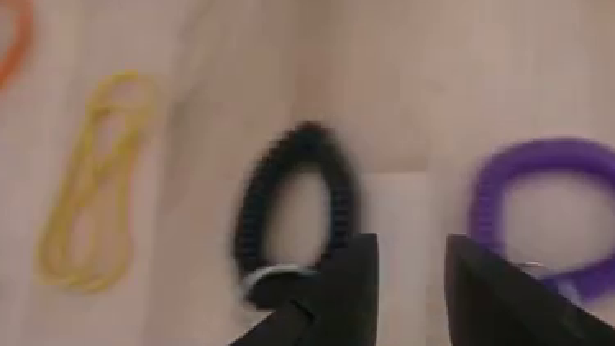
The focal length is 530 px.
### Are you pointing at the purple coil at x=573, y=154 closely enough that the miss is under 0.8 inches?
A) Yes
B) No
B

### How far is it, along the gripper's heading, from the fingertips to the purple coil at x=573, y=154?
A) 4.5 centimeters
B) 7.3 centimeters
A

